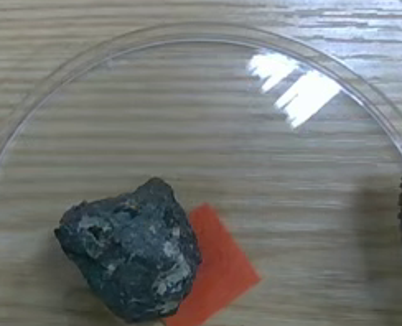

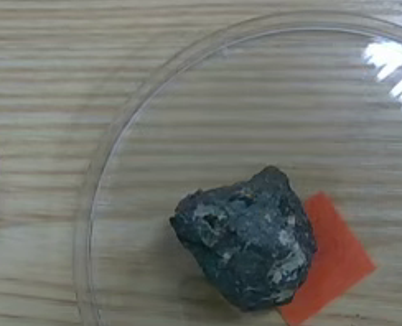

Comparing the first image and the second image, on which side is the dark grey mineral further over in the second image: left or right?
right
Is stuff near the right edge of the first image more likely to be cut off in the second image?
yes
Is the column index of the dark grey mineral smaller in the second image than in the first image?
no
